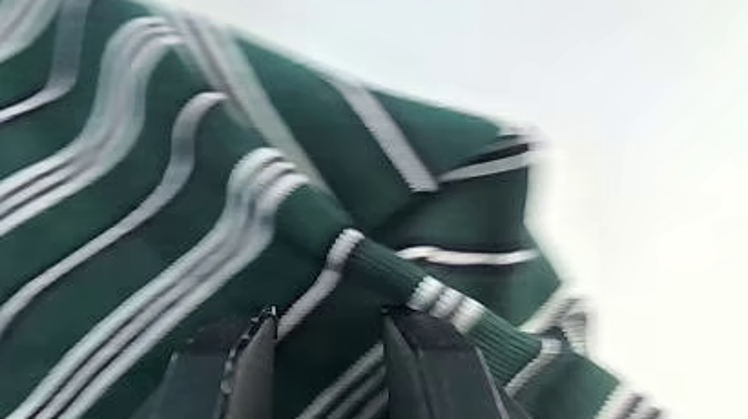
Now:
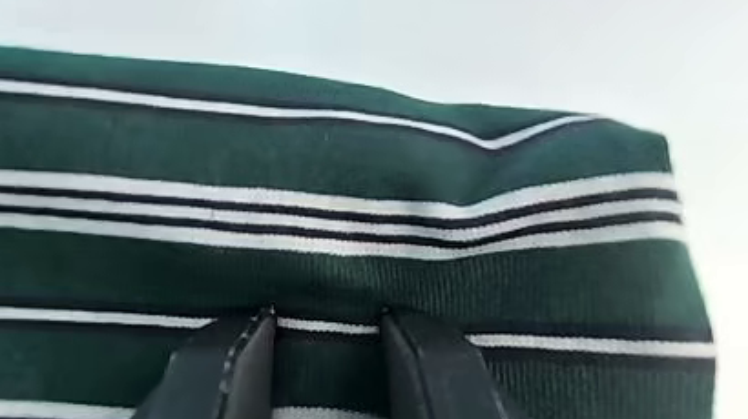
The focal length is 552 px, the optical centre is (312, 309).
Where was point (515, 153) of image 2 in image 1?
moved
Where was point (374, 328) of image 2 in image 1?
moved
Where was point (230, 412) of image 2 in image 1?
on the gripper
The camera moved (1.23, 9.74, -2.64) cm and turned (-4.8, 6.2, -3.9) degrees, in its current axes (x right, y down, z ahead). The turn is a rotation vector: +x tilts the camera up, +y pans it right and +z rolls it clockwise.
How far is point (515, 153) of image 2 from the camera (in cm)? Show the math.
Match in image 1: it moved, so can't triangulate
Estimated depth ≈ 9.9 cm
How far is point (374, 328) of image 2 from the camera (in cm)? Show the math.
Match in image 1: it moved, so can't triangulate
Estimated depth ≈ 9.5 cm
